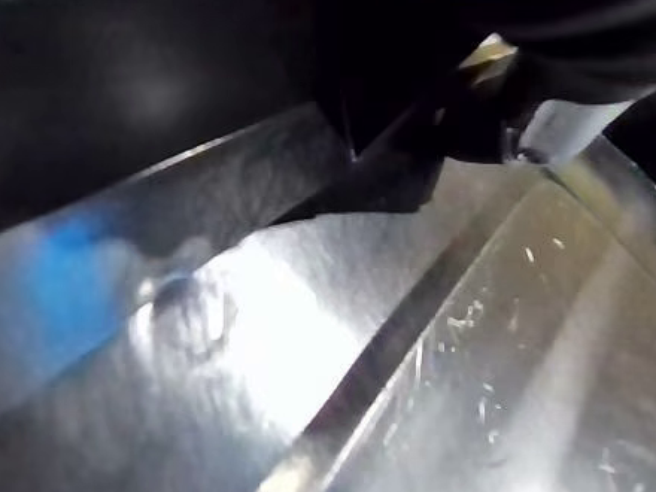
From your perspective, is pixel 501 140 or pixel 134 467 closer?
pixel 134 467

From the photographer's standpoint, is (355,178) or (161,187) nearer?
(161,187)

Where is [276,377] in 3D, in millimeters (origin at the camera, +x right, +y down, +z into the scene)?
(-9, 23, 79)

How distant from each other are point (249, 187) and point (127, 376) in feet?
0.13

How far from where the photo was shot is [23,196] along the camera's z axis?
0.06m

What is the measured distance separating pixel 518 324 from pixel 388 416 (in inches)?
2.17

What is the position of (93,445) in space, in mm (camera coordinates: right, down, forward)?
(-32, 27, 60)

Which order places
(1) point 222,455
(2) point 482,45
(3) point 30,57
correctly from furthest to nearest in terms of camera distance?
(2) point 482,45
(1) point 222,455
(3) point 30,57

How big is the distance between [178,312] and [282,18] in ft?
0.15

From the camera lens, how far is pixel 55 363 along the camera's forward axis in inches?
2.39

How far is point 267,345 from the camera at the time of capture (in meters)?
0.08

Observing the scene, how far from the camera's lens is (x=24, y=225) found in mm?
63

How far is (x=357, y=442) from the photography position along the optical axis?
83 millimetres

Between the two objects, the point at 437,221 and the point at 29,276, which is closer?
the point at 29,276

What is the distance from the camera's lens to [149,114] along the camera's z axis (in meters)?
0.06

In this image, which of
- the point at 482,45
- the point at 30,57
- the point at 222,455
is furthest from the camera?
the point at 482,45

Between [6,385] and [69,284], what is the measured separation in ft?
0.05

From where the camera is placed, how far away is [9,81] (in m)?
0.05

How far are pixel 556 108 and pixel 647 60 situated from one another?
1.14 inches

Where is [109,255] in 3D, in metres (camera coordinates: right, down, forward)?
(-0.033, 0.002, 0.069)

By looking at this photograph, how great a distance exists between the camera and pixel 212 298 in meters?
0.08

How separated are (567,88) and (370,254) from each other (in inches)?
1.86

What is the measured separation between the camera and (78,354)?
0.06 meters
